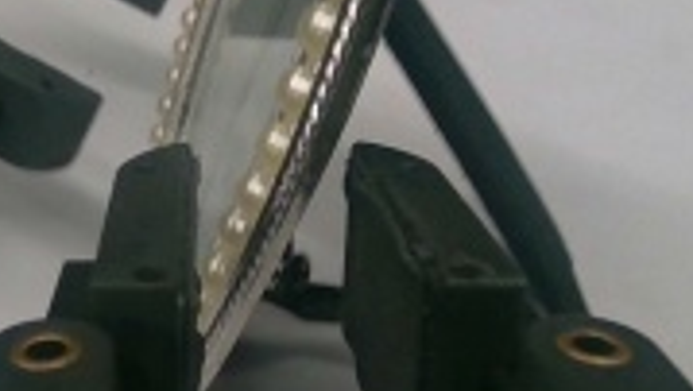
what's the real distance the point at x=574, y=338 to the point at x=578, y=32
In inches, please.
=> About 10.0 inches.
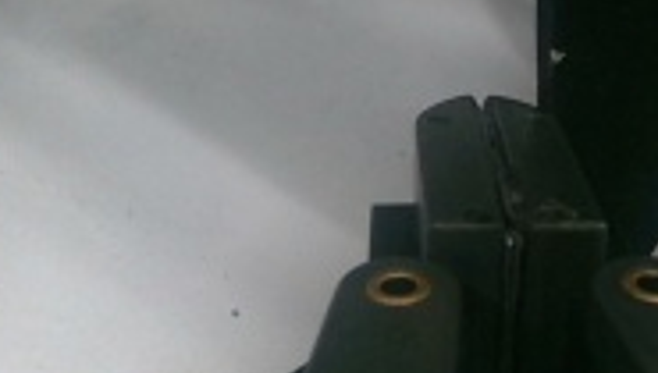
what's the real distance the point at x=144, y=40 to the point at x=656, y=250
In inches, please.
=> About 3.8 inches.
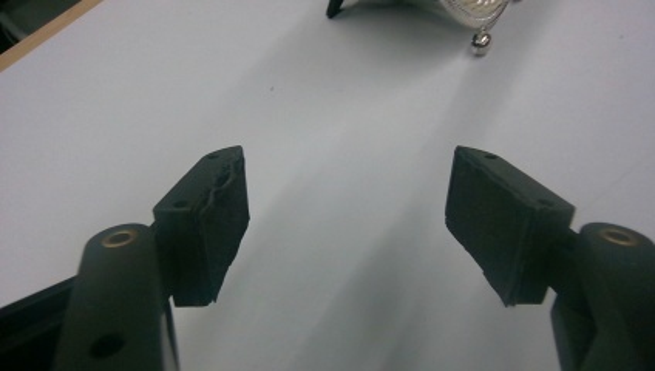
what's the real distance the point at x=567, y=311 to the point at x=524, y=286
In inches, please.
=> About 0.4 inches.
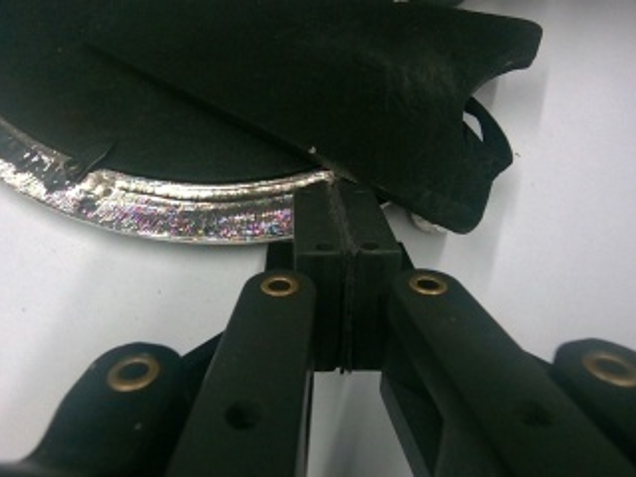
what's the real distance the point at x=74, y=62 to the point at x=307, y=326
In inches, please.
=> About 4.3 inches.
